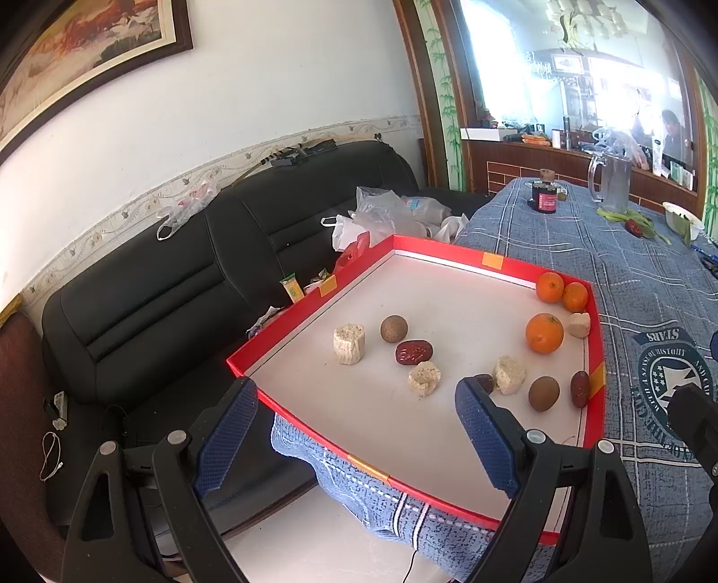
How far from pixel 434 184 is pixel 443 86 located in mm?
622

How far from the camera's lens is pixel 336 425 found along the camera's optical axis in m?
0.174

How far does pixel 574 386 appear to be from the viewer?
153mm

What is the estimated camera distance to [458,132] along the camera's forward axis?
126.0 cm

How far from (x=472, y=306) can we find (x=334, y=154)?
1.111m

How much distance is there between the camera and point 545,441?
0.203 feet

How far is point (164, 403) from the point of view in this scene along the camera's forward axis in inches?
27.11

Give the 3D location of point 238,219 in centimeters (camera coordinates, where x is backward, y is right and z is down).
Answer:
(-88.3, -41.6, -29.8)

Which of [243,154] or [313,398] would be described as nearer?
[313,398]

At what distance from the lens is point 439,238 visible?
0.974m

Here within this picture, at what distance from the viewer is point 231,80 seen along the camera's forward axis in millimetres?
827

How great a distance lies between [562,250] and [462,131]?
109.7cm

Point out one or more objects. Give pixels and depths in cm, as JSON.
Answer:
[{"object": "tall pale chunk", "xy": [349, 344], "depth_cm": 20.2}, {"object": "red tray", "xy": [489, 261], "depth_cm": 29.3}]

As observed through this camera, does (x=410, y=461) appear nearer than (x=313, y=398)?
Yes

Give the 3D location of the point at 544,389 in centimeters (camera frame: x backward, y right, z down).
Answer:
(-15.0, 12.8, 5.9)

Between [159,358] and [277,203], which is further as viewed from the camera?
[277,203]

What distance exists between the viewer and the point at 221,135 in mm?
921

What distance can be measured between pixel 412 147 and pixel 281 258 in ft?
3.985
